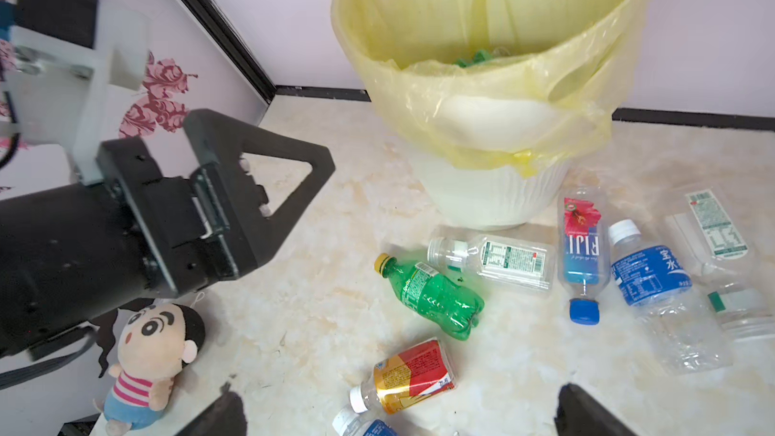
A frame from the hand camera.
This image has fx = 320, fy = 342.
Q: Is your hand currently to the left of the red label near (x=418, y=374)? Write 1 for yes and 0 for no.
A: 1
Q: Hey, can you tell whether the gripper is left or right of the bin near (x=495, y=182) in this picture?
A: Left
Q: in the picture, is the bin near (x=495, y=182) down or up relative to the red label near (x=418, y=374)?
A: Up
